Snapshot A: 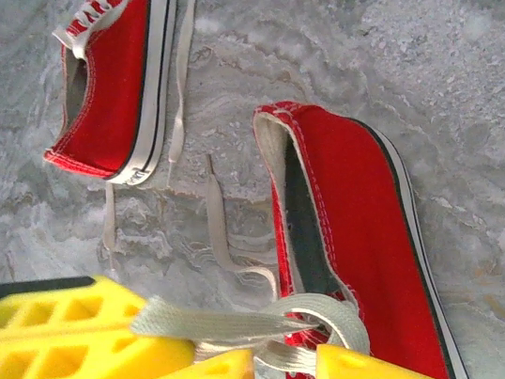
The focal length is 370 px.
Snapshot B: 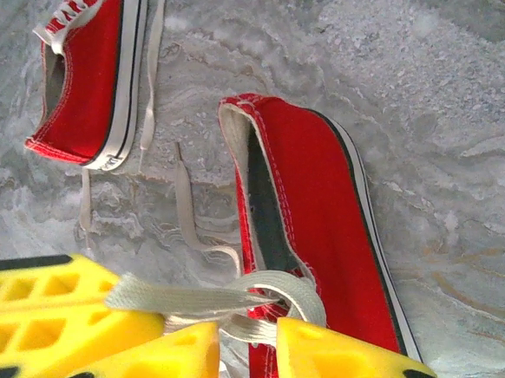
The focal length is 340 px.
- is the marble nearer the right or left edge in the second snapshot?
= right
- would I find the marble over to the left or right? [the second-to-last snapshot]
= right
